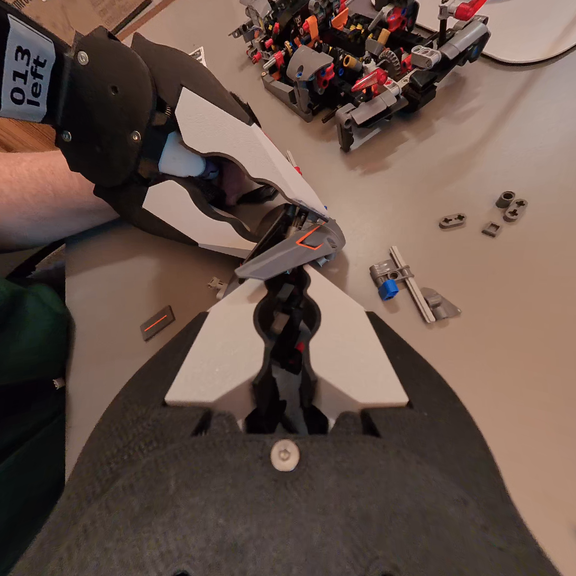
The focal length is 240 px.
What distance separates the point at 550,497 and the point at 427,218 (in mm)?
156

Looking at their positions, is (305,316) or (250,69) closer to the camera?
(305,316)

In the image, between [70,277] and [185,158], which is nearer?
[185,158]

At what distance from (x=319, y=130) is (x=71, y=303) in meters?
0.313

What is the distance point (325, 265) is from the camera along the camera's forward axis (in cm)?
18.2

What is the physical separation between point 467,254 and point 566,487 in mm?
119

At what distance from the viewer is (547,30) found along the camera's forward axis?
0.619ft

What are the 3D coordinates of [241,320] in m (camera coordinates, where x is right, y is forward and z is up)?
(-0.017, 0.090, -0.012)

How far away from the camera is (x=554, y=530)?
0.103 m

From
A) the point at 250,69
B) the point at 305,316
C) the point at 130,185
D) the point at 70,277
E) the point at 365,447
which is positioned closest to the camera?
the point at 365,447

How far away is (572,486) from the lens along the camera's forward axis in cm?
10.6

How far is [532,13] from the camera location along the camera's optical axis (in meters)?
0.198

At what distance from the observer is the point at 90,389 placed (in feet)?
0.685

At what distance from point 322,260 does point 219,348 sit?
0.323ft

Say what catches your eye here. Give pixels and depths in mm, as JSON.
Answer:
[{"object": "larger lego model", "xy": [367, 59], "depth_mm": 166}]

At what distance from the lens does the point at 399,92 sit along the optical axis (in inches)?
7.15

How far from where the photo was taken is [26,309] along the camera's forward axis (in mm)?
215

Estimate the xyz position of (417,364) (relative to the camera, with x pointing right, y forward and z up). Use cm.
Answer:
(4.0, 7.4, -2.3)
